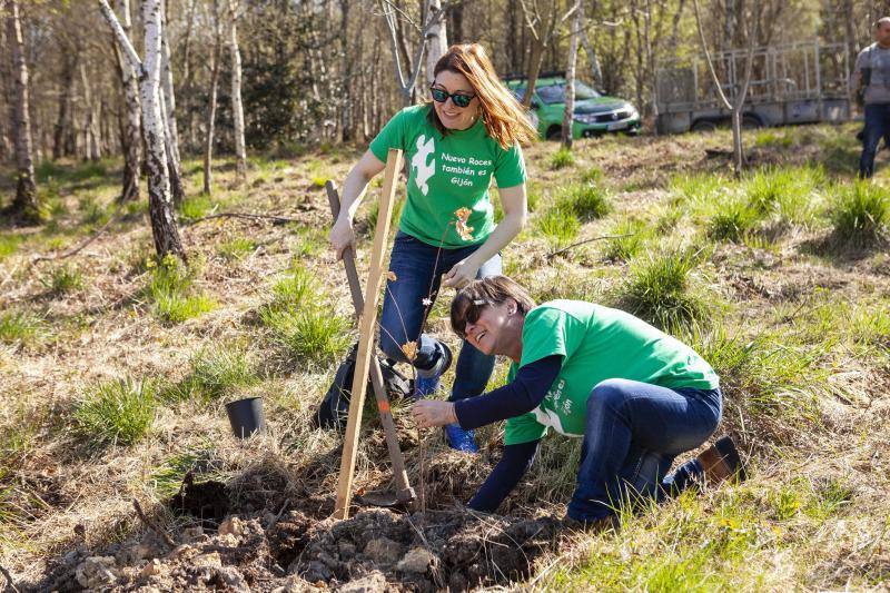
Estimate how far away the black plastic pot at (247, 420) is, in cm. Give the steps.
Endpoints: (240, 399), (250, 437)
Physical size ≈ 19.4 cm
Size in pixels = √((250 − 240)² + (437 − 399)²) = 39 px
Focal length ≈ 770 px
Distance = focal length × physical size / size in pixels = 770 × 19.4 / 39 = 383.0 cm
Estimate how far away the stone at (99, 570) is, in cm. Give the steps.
Endpoints: (74, 572), (118, 572)
Physical size ≈ 15.6 cm
Size in pixels = 118 − 74 = 44 px
Distance = focal length × physical size / size in pixels = 770 × 15.6 / 44 = 273.0 cm
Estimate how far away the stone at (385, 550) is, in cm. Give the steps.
Endpoints: (363, 551), (402, 550)
Physical size ≈ 14.0 cm
Size in pixels = √((402 − 363)² + (551 − 550)²) = 39 px
Distance = focal length × physical size / size in pixels = 770 × 14.0 / 39 = 276.4 cm
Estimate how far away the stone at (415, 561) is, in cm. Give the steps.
Endpoints: (396, 564), (433, 564)
Physical size ≈ 12.6 cm
Size in pixels = 433 − 396 = 37 px
Distance = focal length × physical size / size in pixels = 770 × 12.6 / 37 = 262.2 cm
